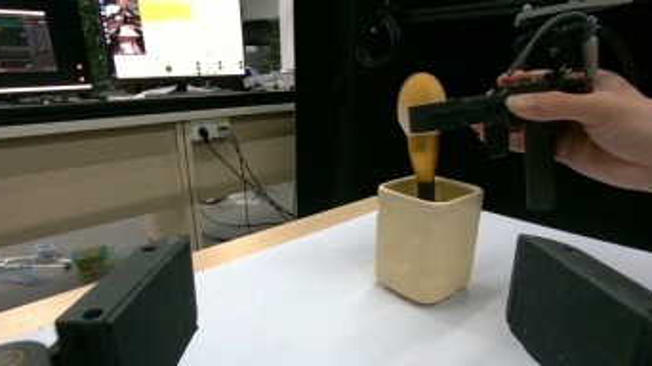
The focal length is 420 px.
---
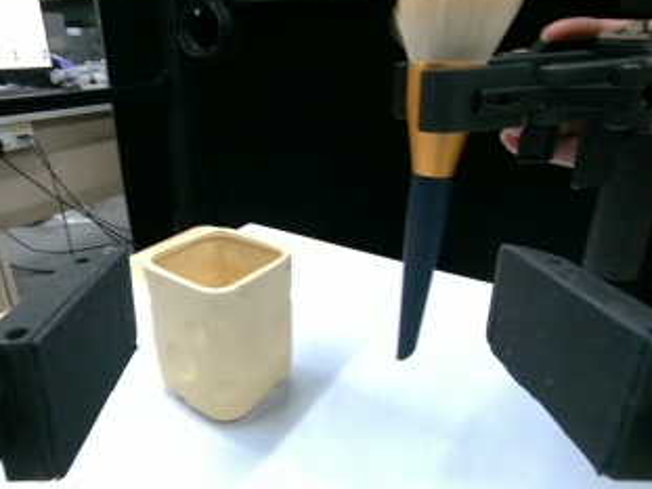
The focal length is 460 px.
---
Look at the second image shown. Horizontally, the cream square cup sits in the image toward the left.
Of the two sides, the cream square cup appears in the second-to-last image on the right.
